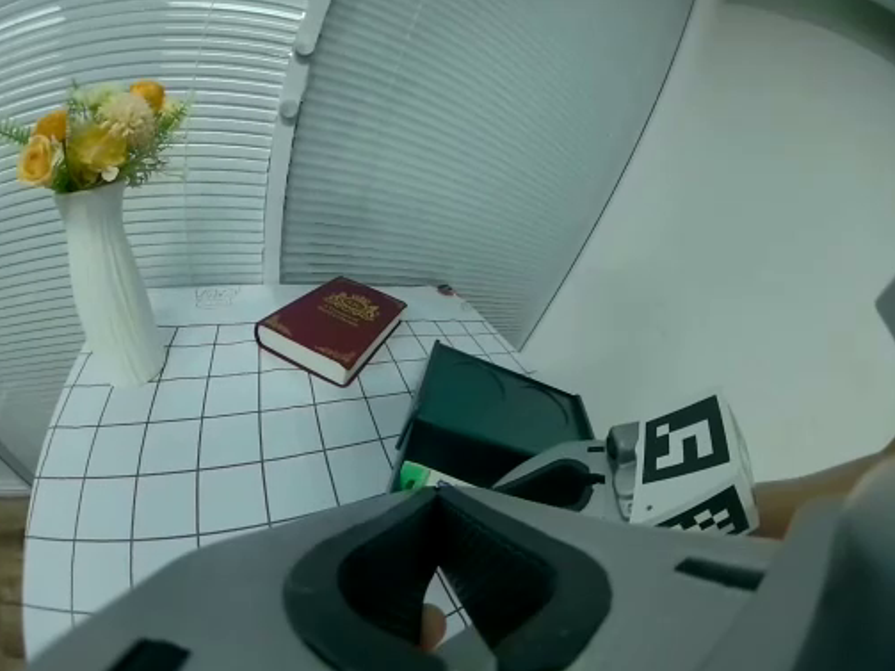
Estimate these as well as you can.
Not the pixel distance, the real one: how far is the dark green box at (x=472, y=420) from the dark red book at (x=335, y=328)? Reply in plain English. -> Measured in 3D, the distance from the dark green box at (x=472, y=420) to the dark red book at (x=335, y=328) is 23.7 cm.
